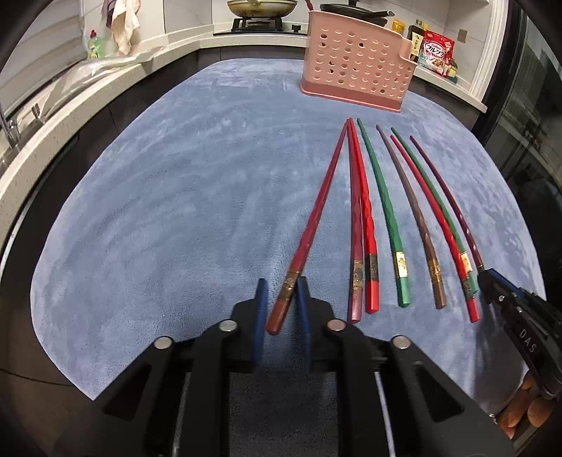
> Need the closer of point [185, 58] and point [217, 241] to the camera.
Point [217, 241].
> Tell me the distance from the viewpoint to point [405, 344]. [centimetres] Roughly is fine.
About 6 cm.
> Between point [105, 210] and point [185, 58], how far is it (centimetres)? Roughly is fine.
About 68 cm.
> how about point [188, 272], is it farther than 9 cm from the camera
Yes.
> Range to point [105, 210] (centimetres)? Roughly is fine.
About 15 cm.
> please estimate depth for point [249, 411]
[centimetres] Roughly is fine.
About 8 cm.
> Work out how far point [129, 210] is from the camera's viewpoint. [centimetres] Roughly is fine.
About 15 cm.
